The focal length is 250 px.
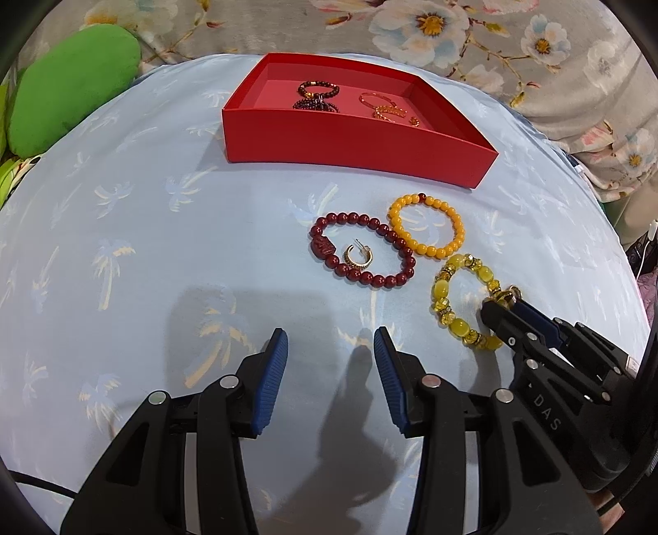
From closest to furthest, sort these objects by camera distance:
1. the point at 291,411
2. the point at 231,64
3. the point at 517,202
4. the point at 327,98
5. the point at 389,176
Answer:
the point at 291,411
the point at 389,176
the point at 517,202
the point at 327,98
the point at 231,64

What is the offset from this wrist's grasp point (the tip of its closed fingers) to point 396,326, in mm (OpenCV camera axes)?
(39, 0, 10)

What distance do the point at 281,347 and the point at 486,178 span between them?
0.289m

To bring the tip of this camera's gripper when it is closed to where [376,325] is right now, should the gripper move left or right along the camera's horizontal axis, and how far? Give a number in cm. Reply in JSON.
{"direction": "right", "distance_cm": 2.7}

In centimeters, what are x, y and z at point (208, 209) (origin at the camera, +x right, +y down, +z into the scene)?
(-8.5, -4.1, 16.0)

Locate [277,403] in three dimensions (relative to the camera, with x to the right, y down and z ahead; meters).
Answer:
(-0.025, 0.067, 0.110)

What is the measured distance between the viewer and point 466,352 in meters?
0.137

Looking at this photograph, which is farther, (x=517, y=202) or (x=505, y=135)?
(x=505, y=135)

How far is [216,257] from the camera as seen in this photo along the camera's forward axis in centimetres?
14.4

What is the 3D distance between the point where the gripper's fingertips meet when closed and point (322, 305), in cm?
1.7

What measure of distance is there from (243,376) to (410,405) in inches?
2.34

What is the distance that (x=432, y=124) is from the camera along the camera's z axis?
0.287 m

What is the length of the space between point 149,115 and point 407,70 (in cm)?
44.6

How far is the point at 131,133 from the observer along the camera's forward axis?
0.641ft

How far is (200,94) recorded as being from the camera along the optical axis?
25.2 cm

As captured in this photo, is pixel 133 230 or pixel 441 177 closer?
pixel 133 230

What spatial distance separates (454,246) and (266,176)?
0.496 ft

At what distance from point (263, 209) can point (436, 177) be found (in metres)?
0.157

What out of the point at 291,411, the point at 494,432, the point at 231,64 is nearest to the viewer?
the point at 494,432

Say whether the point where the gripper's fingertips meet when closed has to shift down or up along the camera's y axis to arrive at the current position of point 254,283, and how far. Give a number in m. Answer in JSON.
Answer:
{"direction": "up", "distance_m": 0.025}

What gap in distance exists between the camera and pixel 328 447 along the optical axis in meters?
0.101

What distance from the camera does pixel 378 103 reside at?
301 millimetres

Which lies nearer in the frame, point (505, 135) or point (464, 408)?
point (464, 408)

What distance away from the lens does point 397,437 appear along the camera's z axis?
0.108 meters

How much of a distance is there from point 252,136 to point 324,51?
452mm

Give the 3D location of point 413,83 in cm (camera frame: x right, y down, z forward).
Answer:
(13.7, -29.9, 31.5)

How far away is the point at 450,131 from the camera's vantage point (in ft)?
0.819
